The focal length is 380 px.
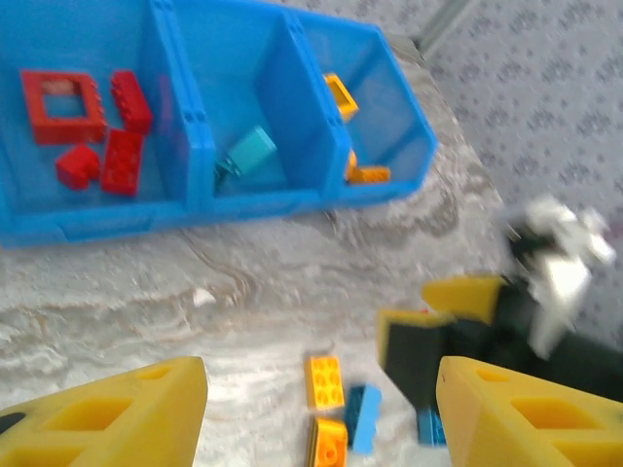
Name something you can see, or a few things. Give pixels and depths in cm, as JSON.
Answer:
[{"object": "orange brick", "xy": [325, 381], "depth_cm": 38.6}]

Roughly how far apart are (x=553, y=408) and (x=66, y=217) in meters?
0.341

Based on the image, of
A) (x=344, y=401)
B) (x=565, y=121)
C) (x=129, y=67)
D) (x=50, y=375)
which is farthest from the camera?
(x=565, y=121)

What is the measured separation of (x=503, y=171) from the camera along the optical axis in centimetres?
78.0

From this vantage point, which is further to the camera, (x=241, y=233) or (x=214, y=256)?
(x=241, y=233)

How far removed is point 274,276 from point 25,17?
34.4 cm

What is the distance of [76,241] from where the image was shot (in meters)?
0.331

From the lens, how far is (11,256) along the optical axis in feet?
1.057

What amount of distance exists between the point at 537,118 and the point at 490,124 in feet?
0.314

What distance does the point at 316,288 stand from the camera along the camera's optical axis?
0.448 meters

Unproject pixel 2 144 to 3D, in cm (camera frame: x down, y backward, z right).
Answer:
(-7.9, -33.3, -27.6)

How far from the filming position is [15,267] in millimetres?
321

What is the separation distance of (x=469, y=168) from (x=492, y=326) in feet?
1.829

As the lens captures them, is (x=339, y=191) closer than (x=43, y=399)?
No

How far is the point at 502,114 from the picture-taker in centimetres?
76.1

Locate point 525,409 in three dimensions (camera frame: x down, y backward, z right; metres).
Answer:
(0.032, -0.069, 0.038)

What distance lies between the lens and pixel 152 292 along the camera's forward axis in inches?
14.28

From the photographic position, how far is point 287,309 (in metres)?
0.420
